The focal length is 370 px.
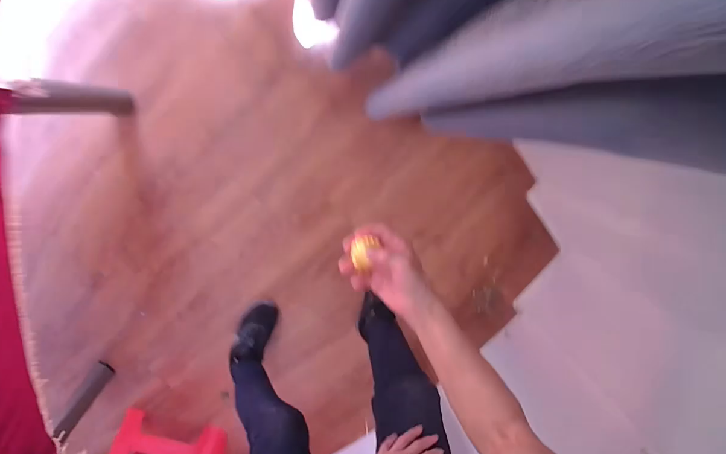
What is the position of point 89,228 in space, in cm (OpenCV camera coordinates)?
(-74.6, 2.0, 82.0)

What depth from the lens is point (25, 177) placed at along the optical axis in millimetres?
728

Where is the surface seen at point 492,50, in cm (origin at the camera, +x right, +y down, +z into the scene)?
(10.9, -13.6, 25.9)

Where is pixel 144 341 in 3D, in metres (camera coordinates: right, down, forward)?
(-0.656, 0.374, 0.963)

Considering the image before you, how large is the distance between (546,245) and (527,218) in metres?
0.115

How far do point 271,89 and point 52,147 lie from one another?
64.4 centimetres

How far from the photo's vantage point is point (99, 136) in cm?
76.0

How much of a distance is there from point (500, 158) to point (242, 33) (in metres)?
0.714

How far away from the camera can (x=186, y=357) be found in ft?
3.311

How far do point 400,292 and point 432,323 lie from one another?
0.059 metres

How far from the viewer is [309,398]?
1055 mm

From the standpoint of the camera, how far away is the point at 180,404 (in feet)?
3.401

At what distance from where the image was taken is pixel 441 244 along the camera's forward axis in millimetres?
985

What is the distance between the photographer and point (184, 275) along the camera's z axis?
0.910 m

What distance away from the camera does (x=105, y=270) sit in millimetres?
868

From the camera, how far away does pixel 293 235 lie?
0.923 meters
